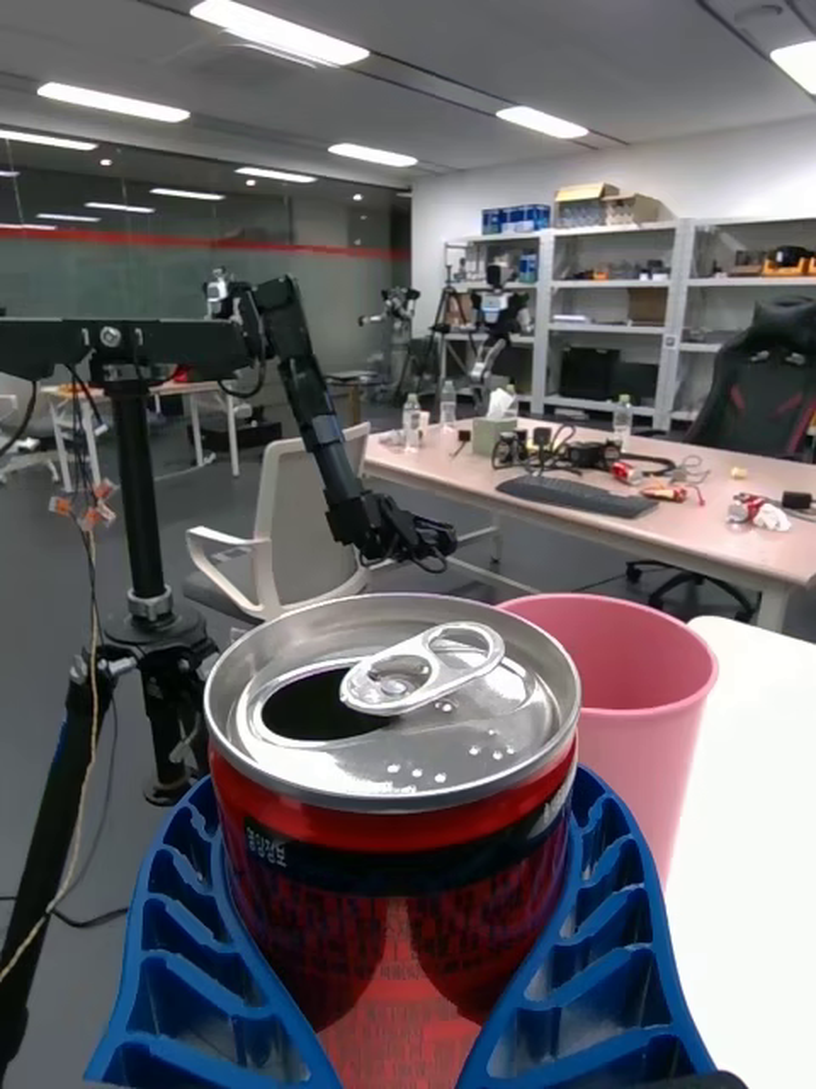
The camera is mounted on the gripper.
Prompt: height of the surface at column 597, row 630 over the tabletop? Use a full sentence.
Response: Relative to the tabletop, the height of the surface at column 597, row 630 is 21.7 cm.

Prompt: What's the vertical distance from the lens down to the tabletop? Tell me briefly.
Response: The lens's height over the tabletop is 45.7 cm.

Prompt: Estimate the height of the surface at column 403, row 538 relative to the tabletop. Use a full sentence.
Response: The surface at column 403, row 538 is 25.7 cm above the tabletop.

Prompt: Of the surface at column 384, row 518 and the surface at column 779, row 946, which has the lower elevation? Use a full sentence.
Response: The one that's lower is the surface at column 779, row 946.

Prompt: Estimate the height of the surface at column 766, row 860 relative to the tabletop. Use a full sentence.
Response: The surface at column 766, row 860 is 0.0 cm above the tabletop.

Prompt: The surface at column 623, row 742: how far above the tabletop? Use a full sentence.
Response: Measured up from the tabletop, the surface at column 623, row 742 is at 21.7 cm.

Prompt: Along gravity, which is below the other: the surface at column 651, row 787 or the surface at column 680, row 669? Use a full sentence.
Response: Of the surface at column 651, row 787 and the surface at column 680, row 669, the surface at column 651, row 787 is lower.

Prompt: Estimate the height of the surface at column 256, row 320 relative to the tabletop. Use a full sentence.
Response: Relative to the tabletop, the height of the surface at column 256, row 320 is 49.0 cm.

